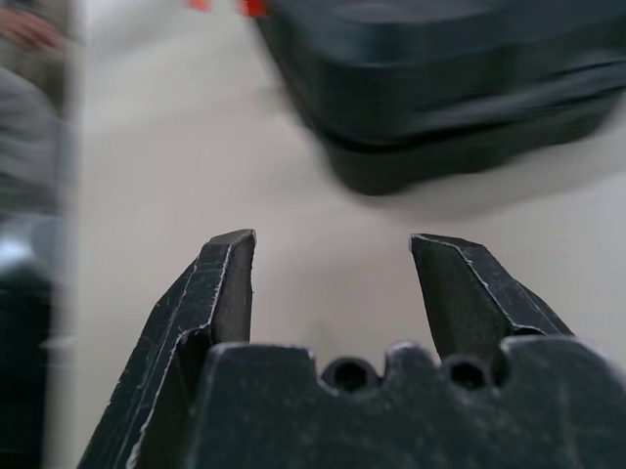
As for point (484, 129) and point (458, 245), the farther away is point (484, 129).
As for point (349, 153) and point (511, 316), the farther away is point (349, 153).
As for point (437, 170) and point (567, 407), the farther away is point (437, 170).
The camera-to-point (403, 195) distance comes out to 6.3 inches.
